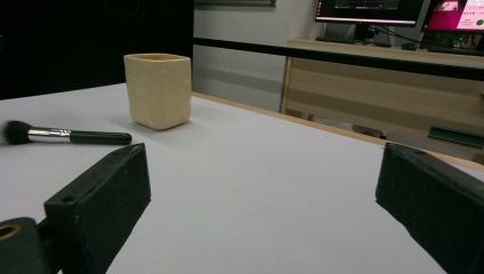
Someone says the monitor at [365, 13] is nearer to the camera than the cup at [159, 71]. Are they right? no
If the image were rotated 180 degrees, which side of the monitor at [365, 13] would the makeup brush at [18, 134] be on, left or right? right
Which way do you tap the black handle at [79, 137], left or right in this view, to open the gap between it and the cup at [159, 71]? left
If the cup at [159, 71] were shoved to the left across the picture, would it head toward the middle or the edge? the edge
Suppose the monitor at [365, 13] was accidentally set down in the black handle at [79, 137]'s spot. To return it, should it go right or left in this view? right
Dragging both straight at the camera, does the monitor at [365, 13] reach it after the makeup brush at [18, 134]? yes
